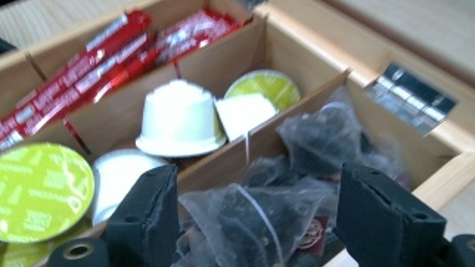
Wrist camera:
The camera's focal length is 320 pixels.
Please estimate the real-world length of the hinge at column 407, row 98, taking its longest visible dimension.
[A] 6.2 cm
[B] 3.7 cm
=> B
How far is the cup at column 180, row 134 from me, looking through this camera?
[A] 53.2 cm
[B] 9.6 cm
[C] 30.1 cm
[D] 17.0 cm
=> D
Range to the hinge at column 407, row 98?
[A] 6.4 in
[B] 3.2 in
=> A
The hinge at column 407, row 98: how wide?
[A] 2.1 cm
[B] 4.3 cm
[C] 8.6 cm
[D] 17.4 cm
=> A
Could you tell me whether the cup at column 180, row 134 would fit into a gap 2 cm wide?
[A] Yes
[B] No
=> B
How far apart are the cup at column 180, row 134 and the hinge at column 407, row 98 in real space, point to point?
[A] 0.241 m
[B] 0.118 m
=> B
